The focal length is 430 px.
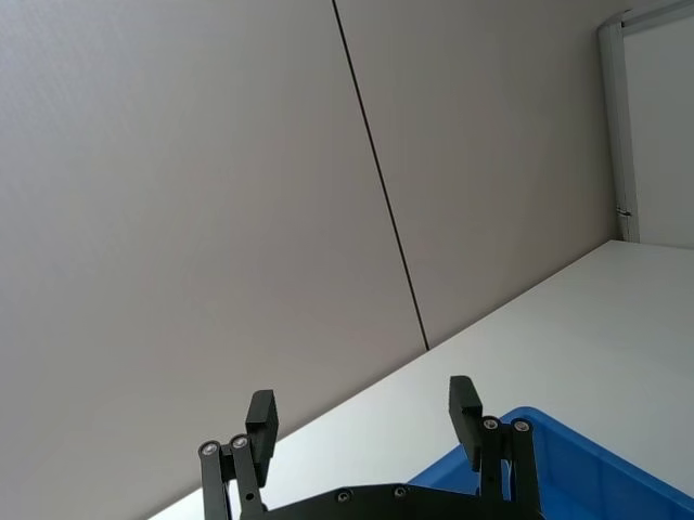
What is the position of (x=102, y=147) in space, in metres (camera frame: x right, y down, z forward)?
(-0.233, -0.100, 0.400)

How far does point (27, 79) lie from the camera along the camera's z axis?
1.207 ft

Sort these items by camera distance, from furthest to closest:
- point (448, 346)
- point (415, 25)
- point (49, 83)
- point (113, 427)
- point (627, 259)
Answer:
point (627, 259), point (448, 346), point (415, 25), point (113, 427), point (49, 83)

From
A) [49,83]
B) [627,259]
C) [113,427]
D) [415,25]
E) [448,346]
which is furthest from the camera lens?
[627,259]

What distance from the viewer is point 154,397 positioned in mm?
451

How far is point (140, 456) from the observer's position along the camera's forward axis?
450 mm

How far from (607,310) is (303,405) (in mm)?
427

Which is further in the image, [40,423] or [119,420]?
[119,420]

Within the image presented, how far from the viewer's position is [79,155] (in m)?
0.39

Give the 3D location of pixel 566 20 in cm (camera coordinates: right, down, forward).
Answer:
(32.7, -35.1, 63.5)

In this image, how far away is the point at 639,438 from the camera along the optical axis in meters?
0.38

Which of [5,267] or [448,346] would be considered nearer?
[5,267]

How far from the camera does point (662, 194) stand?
66.1cm

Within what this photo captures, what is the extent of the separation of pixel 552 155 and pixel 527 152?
57 millimetres

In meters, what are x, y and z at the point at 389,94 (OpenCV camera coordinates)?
(0.051, -0.197, 0.528)

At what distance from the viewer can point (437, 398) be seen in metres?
0.51

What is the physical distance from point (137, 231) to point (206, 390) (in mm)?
191

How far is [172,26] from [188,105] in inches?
2.92

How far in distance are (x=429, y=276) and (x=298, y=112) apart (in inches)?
11.15

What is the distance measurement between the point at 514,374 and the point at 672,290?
0.27m

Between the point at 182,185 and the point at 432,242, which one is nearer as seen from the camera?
the point at 182,185

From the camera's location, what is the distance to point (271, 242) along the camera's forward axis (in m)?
0.49

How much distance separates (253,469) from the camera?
14.9 cm
